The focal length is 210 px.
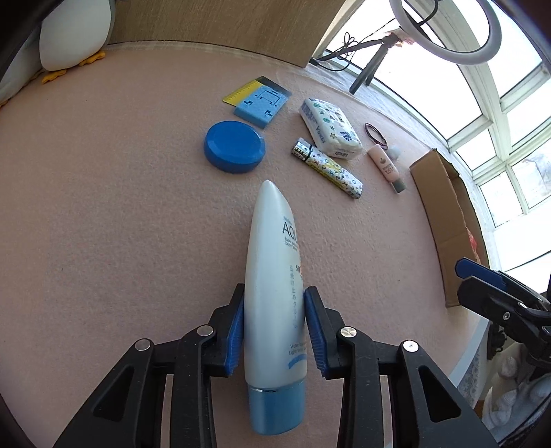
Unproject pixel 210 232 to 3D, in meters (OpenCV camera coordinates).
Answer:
(-0.045, -0.001, 0.142)

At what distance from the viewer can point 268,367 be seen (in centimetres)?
8.3

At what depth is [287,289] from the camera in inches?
4.03

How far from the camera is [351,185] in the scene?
21.1cm

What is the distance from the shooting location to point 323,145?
8.28 inches

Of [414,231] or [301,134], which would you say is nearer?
[301,134]

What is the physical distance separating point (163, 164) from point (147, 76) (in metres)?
0.154

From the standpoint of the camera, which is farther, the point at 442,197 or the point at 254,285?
the point at 442,197

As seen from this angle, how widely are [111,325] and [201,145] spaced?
0.154 metres

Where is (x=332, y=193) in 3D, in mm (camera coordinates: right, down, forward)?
(57, -41, 208)

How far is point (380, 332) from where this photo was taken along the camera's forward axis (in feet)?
0.567

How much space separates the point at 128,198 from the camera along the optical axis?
0.404 feet

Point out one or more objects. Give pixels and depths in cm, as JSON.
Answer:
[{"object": "sunscreen tube", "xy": [274, 300], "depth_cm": 9.7}, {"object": "blue round lid", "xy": [234, 145], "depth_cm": 16.2}]

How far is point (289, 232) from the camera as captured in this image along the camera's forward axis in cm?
12.4

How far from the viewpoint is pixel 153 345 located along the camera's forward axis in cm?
6.4

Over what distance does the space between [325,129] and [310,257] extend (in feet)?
0.455

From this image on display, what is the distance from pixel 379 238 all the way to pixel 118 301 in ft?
0.806

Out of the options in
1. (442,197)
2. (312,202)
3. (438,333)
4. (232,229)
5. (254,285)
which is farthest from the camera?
(442,197)
